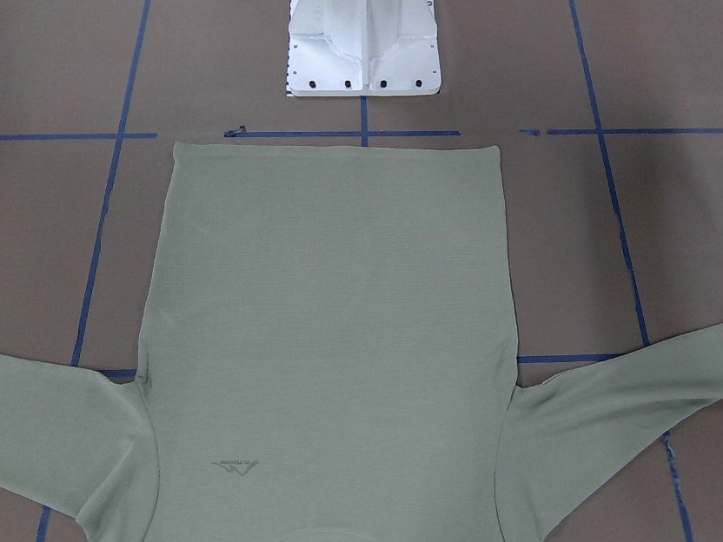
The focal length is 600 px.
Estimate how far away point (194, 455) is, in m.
0.77
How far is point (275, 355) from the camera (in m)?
0.82
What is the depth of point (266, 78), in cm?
103.5
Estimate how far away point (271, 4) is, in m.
1.12
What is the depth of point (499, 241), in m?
0.92
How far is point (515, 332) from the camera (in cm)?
85.5
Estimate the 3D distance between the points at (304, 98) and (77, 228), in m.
0.41
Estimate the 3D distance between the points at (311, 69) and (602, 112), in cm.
50.8
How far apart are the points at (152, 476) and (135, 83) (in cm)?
65.7
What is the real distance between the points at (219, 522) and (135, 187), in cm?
52.1
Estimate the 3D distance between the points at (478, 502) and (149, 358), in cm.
47.8
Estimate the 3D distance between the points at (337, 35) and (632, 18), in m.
0.56
